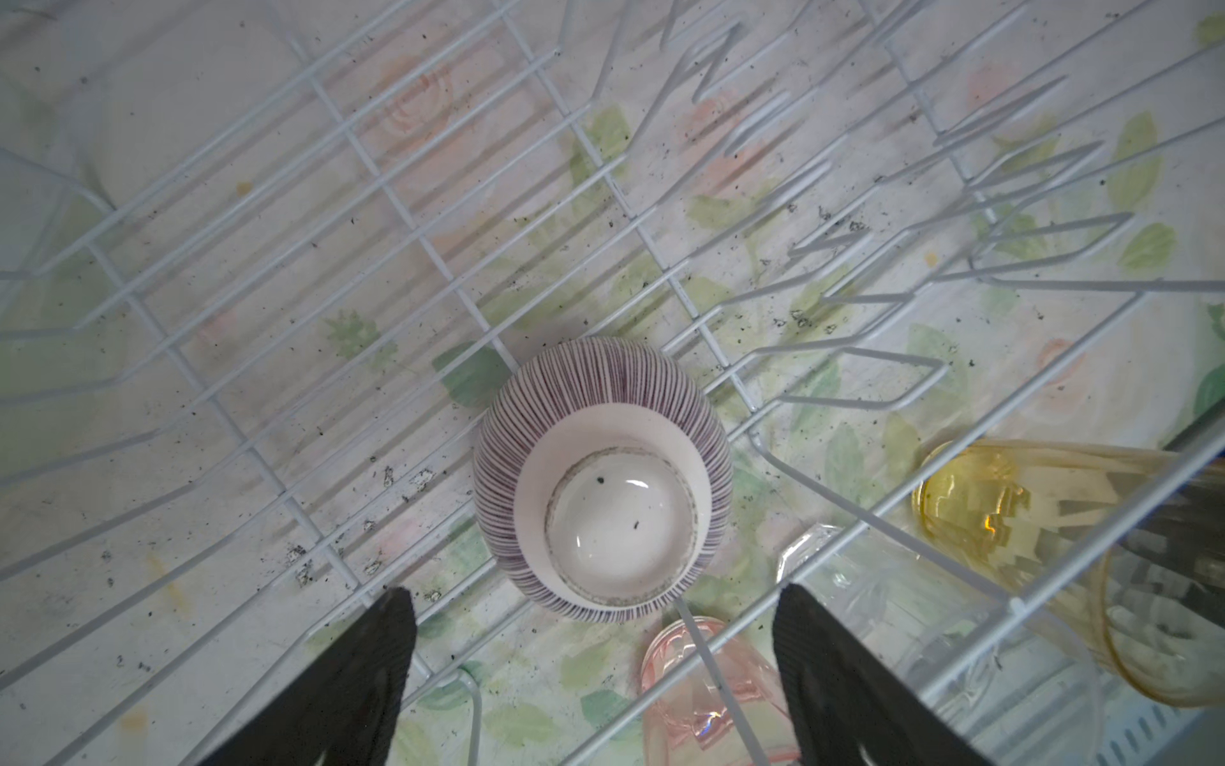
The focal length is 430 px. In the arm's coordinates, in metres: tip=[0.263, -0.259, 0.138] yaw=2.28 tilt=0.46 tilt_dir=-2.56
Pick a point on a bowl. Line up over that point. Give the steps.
Bowl: pixel (601, 461)
Going straight down, the gripper lands at: (584, 540)
Error right in the image ≈ 0.006 m
Error up in the image ≈ 0.024 m
Image right, in the arm's axes = (cos(yaw), sin(yaw)) = (cos(2.28), sin(2.28)) = (-0.651, 0.759)
Image up, in the arm's axes = (-sin(yaw), cos(yaw)) = (-0.759, -0.651)
Move = error right · image right + error up · image up = 0.006 · (-0.651, 0.759) + 0.024 · (-0.759, -0.651) = (-0.022, -0.011) m
New position = tip + move = (0.263, -0.259) + (-0.022, -0.011) = (0.241, -0.270) m
Distance to move = √((-0.022)² + (-0.011)²) = 0.025 m
Lined up before moving (within 0.02 m)? 0.025 ≥ 0.02, so no
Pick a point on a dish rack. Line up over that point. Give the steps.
Dish rack: pixel (925, 155)
Going straight down, the gripper lands at: (584, 540)
Error right in the image ≈ 0.187 m
Error up in the image ≈ 0.156 m
Image right, in the arm's axes = (cos(yaw), sin(yaw)) = (cos(2.28), sin(2.28)) = (-0.651, 0.759)
Image up, in the arm's axes = (-sin(yaw), cos(yaw)) = (-0.759, -0.651)
Move = error right · image right + error up · image up = 0.187 · (-0.651, 0.759) + 0.156 · (-0.759, -0.651) = (-0.240, 0.040) m
New position = tip + move = (0.263, -0.259) + (-0.240, 0.040) = (0.023, -0.219) m
Distance to move = √((-0.240)² + 0.040²) = 0.243 m
Lined up before moving (within 0.02 m)? 0.243 ≥ 0.02, so no
